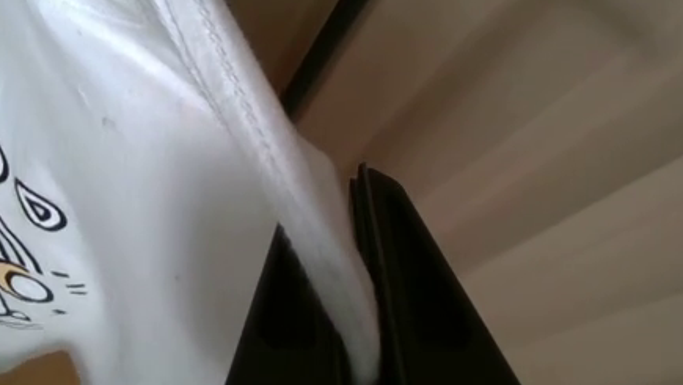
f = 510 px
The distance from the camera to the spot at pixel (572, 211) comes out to 714 mm.
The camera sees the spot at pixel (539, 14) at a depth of 573 mm.
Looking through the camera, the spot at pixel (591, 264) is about 754 mm away.
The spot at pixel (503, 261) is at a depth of 842 mm.
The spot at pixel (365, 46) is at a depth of 714 mm.
